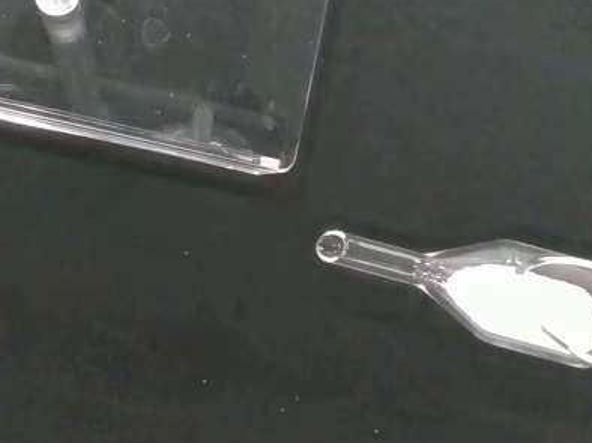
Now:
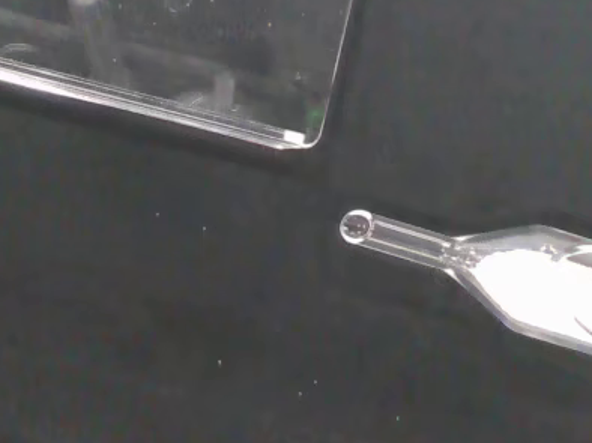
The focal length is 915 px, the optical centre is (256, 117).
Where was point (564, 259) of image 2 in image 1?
[528, 270]
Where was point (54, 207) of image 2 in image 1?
[41, 237]
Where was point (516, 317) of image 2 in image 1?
[486, 328]
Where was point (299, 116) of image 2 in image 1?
[274, 143]
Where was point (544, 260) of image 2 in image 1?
[511, 273]
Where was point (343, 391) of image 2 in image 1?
[324, 405]
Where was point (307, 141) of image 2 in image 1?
[282, 166]
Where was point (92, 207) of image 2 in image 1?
[77, 236]
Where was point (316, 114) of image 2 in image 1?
[290, 140]
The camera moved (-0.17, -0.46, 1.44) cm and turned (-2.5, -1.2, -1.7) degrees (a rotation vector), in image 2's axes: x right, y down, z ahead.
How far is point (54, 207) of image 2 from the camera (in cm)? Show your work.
Match in image 1: (41, 237)
Lens distortion: small
With the camera's turn undone = (41, 237) rotated by (2.5, 1.2, 1.7) degrees = (59, 190)
Parallax in y = 190 - 207 = -17 px
Pixels from centre = 190 - 117 = 73 px
Depth = (focal length × move down - pixels from centre × move ahead) / parallax = (915 × (-0.46) - 73 × 1.44) / (-17) = (-420.9 - 105.12) / (-17) = -526.02 / (-17) = 30.9 cm
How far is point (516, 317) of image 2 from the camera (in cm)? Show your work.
Match in image 1: (486, 328)
Lens distortion: small
With the camera's turn undone = (486, 328) rotated by (2.5, 1.2, 1.7) degrees = (498, 294)
Parallax in y = 294 - 317 = -23 px
Pixels from centre = 294 - 117 = 177 px
Depth = (focal length × move down - pixels from centre × move ahead) / parallax = (915 × (-0.46) - 177 × 1.44) / (-23) = (-420.9 - 254.88) / (-23) = -675.78 / (-23) = 29.4 cm
